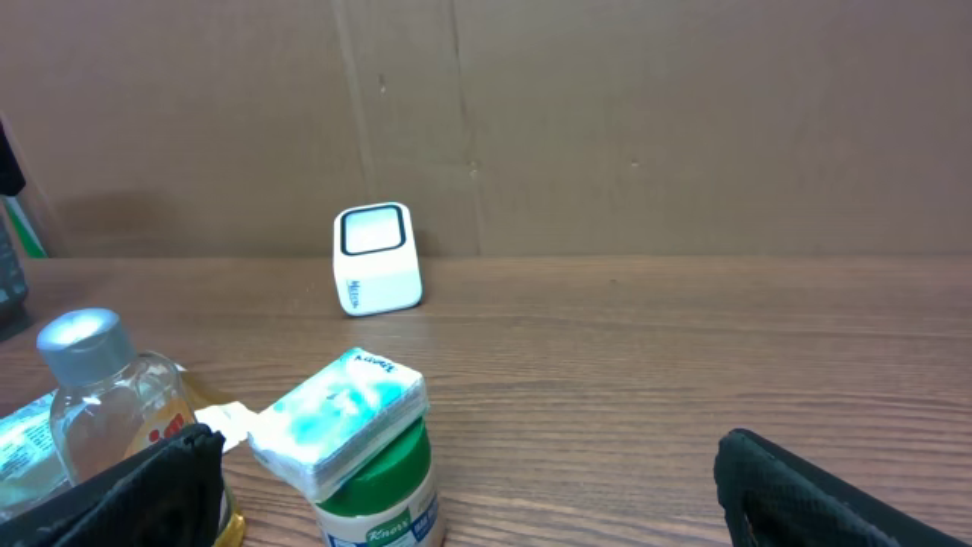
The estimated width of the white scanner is 8.8 centimetres.
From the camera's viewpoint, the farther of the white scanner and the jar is the white scanner.
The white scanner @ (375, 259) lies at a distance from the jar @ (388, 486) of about 32.3 centimetres.
